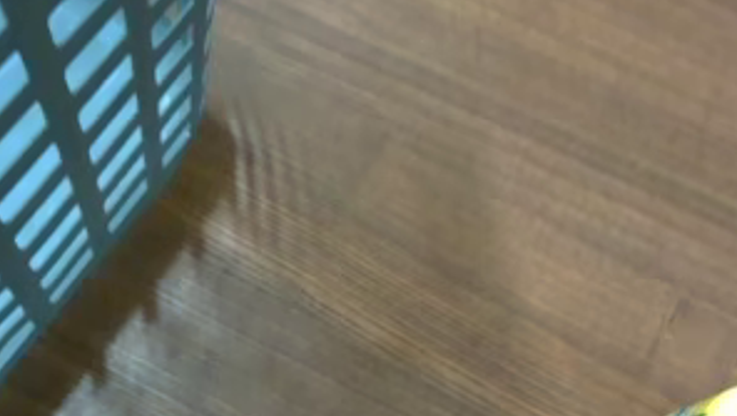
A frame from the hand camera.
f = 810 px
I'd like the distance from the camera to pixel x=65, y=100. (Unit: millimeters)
221
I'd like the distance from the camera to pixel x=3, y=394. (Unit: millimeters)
338
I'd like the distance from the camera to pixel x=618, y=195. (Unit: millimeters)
418
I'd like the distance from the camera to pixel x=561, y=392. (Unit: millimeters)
370
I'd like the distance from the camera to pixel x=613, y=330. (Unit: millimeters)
386
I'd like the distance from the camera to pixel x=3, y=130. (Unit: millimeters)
200
